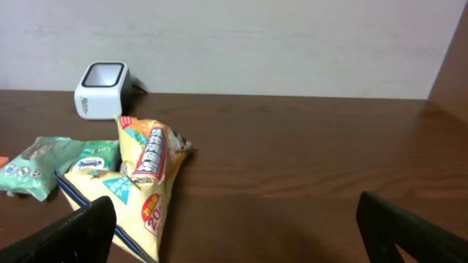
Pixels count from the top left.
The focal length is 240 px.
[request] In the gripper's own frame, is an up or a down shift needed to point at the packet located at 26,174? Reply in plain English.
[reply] The gripper should go down.
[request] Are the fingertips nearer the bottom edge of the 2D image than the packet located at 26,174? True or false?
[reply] True.
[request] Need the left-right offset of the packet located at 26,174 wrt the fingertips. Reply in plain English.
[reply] Something like 0.254 m to the left.
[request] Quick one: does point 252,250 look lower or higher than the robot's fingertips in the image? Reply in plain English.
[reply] In the image, point 252,250 appears lower than the robot's fingertips.
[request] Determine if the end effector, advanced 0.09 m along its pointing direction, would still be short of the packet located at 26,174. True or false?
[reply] True.
